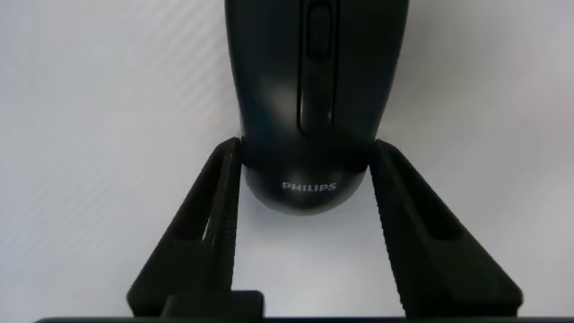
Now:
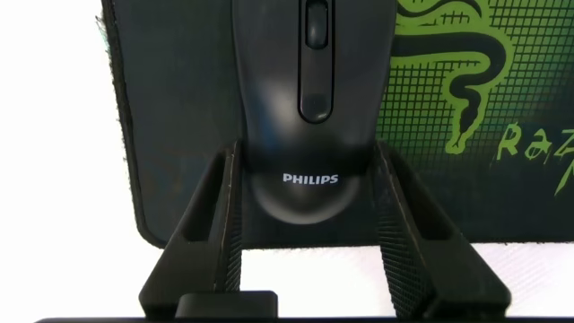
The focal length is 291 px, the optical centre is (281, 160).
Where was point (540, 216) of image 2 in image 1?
out of view
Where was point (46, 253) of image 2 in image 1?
[498, 252]
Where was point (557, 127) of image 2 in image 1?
out of view
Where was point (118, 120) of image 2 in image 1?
out of view
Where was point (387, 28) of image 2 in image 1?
moved
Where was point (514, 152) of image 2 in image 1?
out of view
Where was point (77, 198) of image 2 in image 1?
[563, 214]
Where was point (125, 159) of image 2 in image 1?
out of view
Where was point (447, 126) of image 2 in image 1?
out of view
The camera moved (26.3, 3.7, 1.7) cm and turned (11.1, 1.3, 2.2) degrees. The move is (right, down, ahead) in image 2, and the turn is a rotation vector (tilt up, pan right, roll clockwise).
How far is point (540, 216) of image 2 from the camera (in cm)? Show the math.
In image 1: out of view, so can't triangulate
Depth ≈ 16.0 cm
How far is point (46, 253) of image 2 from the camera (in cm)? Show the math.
In image 1: (498, 252)
Lens distortion: small
Corrected for the turn = (498, 252) rotated by (-11.1, -1.3, -2.2) degrees = (510, 307)
Disparity in x = 510 - 46 = 464 px
Pixels from centre = 510 - 281 = 229 px
Depth = (focal length · move right - pixels from centre · move ahead) / disparity = (291 · 26.3 - 229 · 1.7) / 464 = (7653.3 - 389.3) / 464 = 7264 / 464 = 15.7 cm
